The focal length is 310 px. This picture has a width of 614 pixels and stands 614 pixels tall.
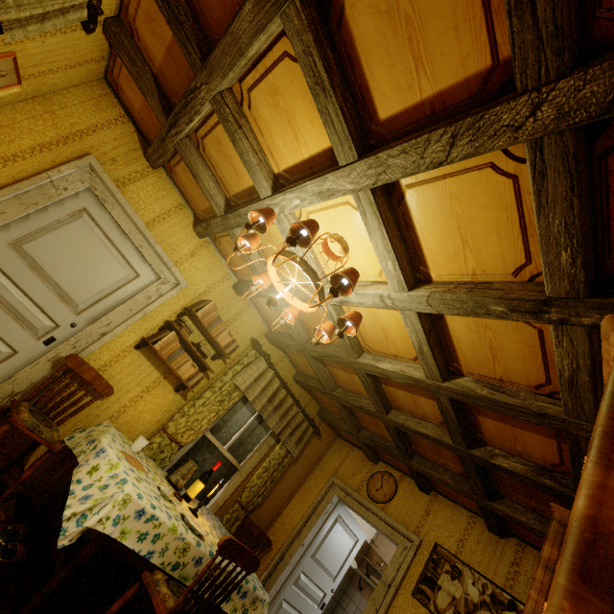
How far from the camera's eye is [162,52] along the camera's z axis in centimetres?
224

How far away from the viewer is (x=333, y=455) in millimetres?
5156

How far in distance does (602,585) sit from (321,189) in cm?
185

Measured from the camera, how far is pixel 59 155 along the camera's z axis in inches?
112

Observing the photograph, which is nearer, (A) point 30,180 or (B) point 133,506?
(B) point 133,506

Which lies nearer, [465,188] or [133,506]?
[465,188]

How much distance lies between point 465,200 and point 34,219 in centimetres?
351

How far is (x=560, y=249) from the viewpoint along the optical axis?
48.6 inches

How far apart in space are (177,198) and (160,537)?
320cm

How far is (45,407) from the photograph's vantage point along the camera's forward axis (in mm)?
2746

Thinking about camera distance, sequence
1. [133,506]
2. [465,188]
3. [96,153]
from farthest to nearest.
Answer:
[96,153] > [133,506] > [465,188]

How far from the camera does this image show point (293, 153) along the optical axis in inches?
79.4

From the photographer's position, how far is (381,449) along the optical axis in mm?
4066

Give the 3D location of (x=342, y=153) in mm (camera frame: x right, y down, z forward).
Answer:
(191, -816, 1626)

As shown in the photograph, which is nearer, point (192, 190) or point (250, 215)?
point (250, 215)

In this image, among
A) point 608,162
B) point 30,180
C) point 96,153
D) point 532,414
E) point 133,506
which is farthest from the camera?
point 96,153

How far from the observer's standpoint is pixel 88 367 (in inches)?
116

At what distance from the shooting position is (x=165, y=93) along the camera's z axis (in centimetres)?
253

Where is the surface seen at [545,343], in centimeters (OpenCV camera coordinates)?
(129, 20, 167)

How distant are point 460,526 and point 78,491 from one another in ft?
12.8

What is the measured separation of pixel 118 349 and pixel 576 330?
12.2 feet

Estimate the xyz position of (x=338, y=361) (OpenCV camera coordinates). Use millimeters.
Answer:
(330, 573, 3246)

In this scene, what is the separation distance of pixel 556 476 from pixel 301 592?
3.90 meters
